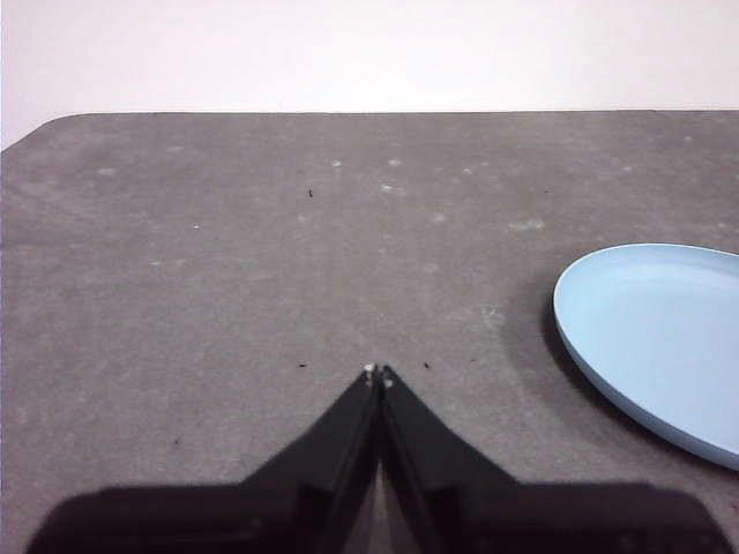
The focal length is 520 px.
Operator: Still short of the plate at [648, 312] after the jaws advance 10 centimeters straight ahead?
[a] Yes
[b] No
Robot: [a] Yes
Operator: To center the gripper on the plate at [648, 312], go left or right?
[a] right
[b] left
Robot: [a] right
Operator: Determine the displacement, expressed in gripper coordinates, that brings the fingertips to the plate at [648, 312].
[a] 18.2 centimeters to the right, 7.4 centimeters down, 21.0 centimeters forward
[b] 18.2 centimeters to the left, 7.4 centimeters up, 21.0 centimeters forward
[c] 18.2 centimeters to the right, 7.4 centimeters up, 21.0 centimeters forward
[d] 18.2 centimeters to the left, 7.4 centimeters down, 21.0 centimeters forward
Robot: [a] 18.2 centimeters to the right, 7.4 centimeters down, 21.0 centimeters forward
